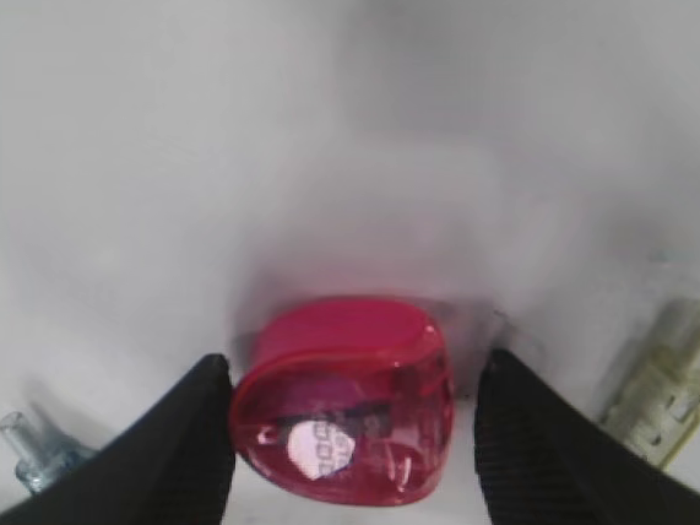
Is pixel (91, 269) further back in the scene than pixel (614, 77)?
yes
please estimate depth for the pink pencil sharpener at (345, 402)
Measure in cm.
11 centimetres
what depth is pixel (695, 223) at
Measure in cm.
10 centimetres
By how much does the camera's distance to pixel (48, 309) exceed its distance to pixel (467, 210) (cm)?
2 centimetres
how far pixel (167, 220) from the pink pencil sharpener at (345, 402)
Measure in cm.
5 centimetres
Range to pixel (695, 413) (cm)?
11 centimetres
